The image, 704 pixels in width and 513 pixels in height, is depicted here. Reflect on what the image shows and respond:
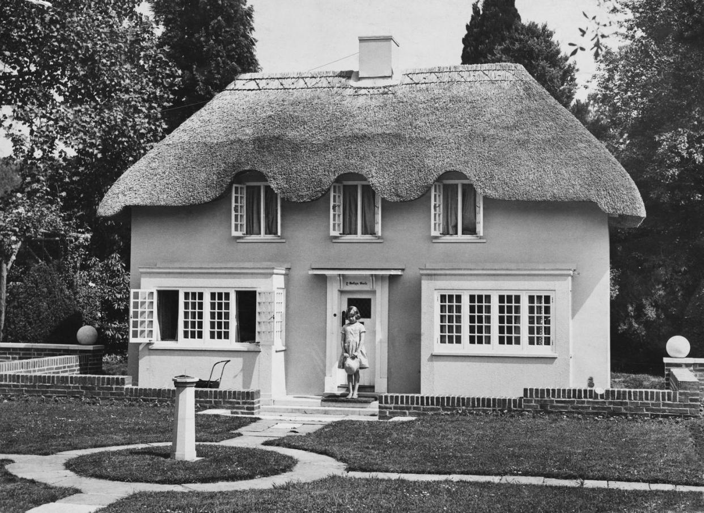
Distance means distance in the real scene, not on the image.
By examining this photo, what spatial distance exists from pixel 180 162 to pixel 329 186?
3886 millimetres

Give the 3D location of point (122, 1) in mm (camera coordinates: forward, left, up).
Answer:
(29156, 7387, 8180)

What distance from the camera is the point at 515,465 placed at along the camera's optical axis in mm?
12062

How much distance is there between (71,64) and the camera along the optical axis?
27500 millimetres

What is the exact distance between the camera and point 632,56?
1240 inches

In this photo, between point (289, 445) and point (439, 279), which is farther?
point (439, 279)

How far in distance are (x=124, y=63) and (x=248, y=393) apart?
14.2 metres

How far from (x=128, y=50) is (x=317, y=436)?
17642 mm

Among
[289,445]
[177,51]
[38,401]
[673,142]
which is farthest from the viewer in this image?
[177,51]

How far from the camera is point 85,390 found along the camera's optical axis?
1902 cm

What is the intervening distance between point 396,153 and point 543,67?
19.1 m

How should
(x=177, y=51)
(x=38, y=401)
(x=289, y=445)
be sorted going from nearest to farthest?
(x=289, y=445) → (x=38, y=401) → (x=177, y=51)

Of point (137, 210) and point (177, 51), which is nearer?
point (137, 210)

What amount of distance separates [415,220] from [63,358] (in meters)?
9.22

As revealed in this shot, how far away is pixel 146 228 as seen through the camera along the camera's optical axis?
21859 mm

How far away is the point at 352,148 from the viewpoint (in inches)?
811

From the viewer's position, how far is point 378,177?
20.1 meters

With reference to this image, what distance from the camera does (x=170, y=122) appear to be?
111 ft

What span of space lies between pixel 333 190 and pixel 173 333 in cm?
502

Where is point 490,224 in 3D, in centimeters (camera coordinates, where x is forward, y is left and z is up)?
(2031, -310, 72)

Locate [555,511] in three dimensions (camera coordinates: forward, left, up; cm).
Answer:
(952, -214, -268)

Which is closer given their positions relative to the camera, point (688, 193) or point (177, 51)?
point (688, 193)

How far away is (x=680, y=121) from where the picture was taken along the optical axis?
28594 millimetres
